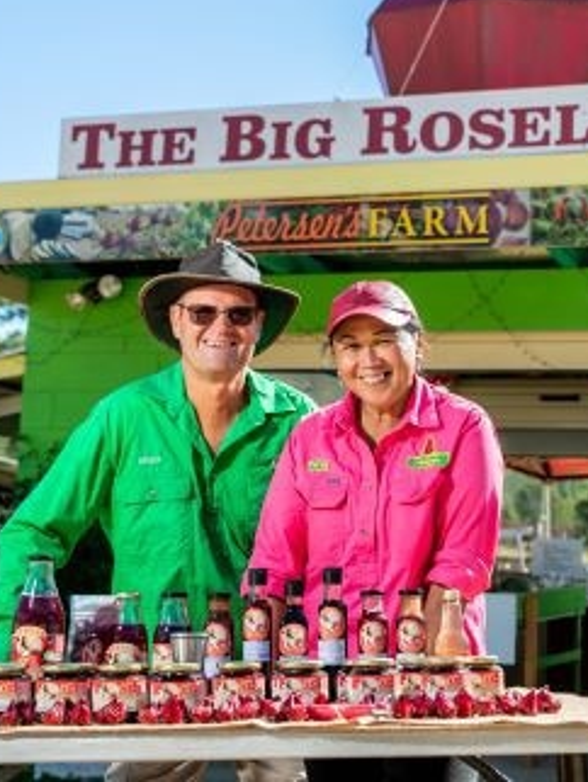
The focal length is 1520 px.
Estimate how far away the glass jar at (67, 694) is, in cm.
327.3
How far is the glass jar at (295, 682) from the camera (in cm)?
334.2
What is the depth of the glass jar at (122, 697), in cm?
327.3
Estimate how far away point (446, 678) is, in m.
3.336
